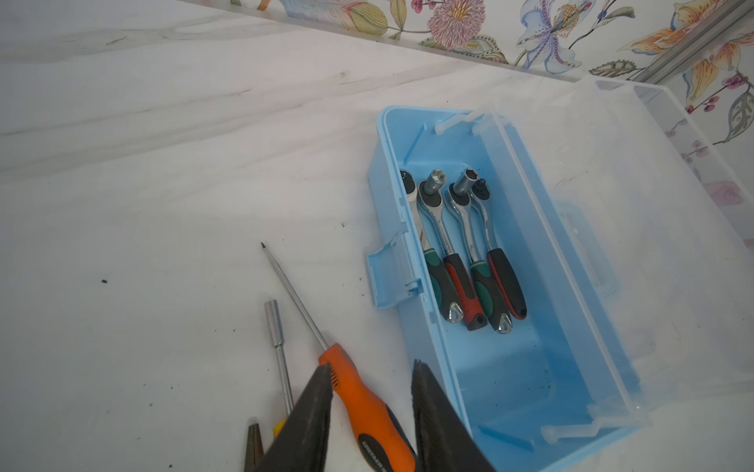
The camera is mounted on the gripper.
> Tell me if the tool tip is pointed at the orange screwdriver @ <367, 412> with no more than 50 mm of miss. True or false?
False.
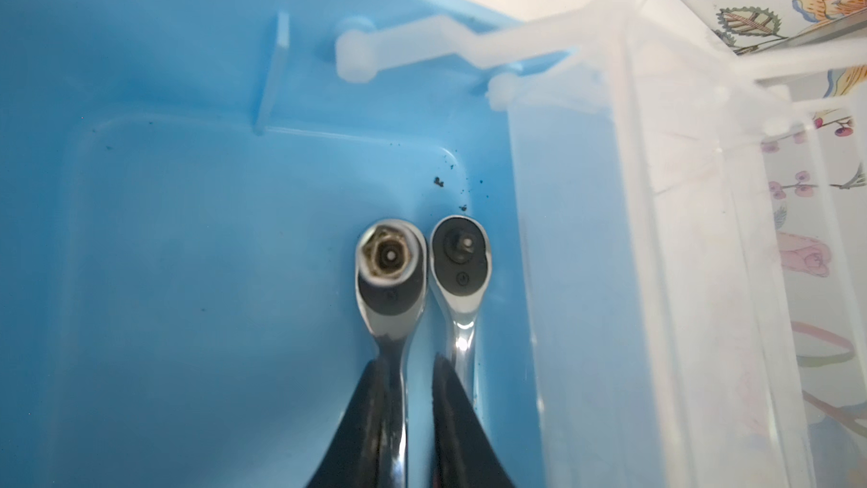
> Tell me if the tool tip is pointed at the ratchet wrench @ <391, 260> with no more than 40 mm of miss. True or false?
True.
